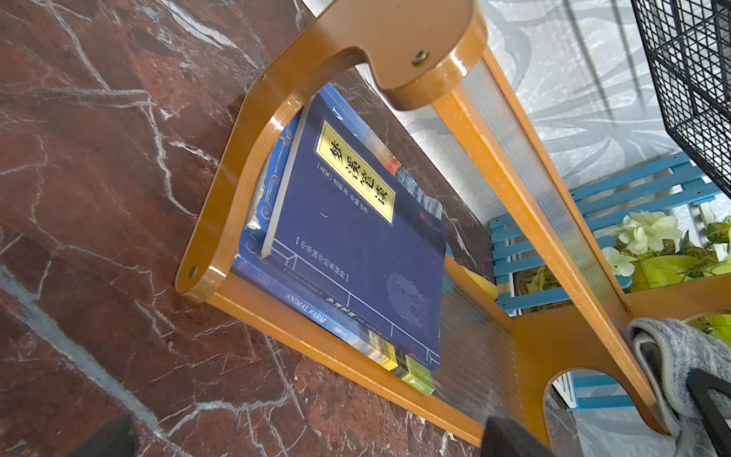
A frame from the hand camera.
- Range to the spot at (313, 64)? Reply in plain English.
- The spot at (313, 64) lies at roughly 20.6 cm from the camera.
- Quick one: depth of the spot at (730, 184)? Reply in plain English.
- In this image, the depth of the spot at (730, 184) is roughly 45.0 cm.
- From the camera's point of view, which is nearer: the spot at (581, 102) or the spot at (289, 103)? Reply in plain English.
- Between the spot at (289, 103) and the spot at (581, 102), the nearer to the camera turns out to be the spot at (289, 103).
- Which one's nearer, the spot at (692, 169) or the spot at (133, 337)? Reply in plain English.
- In the depth comparison of the spot at (692, 169) and the spot at (133, 337), the closer one is the spot at (133, 337).
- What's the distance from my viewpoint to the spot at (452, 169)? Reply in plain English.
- The picture puts the spot at (452, 169) at a depth of 66.3 cm.
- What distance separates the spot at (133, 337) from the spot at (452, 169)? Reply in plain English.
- From the spot at (133, 337) to the spot at (452, 169) it is 58.1 cm.
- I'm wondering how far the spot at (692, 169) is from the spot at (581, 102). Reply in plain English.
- From the spot at (581, 102) to the spot at (692, 169) it is 18.0 cm.
